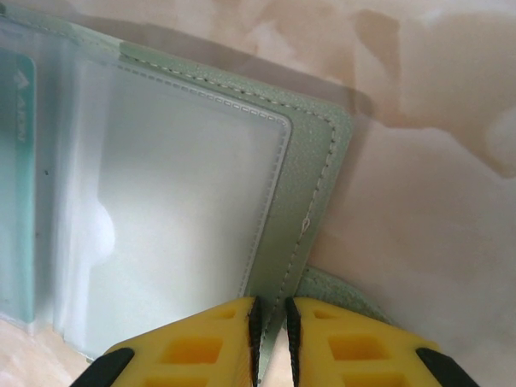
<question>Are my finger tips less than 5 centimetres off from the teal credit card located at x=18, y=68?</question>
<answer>No.</answer>
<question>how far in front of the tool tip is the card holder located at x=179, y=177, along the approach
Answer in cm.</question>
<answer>1.3 centimetres forward.</answer>
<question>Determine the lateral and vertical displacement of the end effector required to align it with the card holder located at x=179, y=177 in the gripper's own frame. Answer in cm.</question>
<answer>About 2.6 centimetres to the left and 3.5 centimetres up.</answer>
